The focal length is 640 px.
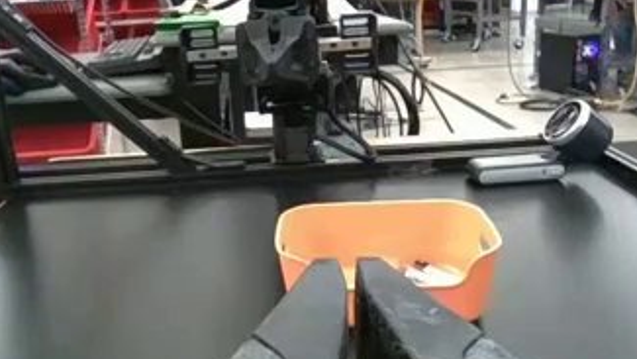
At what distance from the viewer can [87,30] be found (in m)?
2.008

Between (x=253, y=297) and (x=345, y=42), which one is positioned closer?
(x=253, y=297)

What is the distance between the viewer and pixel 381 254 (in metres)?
0.525

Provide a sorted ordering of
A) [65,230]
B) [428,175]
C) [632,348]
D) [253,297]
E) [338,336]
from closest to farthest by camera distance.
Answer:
1. [338,336]
2. [632,348]
3. [253,297]
4. [65,230]
5. [428,175]

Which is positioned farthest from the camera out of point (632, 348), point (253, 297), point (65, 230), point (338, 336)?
point (65, 230)

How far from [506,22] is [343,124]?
4.102 m

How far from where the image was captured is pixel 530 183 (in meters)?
0.698

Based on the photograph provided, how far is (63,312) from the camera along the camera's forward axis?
1.474 ft

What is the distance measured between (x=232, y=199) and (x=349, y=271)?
216mm

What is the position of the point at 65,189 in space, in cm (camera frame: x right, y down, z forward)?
(-28.5, 1.1, 70.0)

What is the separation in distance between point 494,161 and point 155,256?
15.03 inches

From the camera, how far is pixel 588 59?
150.21 inches

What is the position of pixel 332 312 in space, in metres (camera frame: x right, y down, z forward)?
(0.002, 0.017, 0.083)

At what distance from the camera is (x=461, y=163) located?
0.760 meters

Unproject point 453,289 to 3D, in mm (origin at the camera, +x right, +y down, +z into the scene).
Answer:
(87, 72, 423)

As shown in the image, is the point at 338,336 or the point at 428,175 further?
the point at 428,175

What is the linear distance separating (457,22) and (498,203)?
4.286m

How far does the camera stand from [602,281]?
1.593 ft

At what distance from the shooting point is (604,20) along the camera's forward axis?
12.343 feet

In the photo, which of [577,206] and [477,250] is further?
[577,206]

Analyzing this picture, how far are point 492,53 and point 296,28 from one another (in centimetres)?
429.7

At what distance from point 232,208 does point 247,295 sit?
180 mm

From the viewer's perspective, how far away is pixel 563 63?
152.67 inches
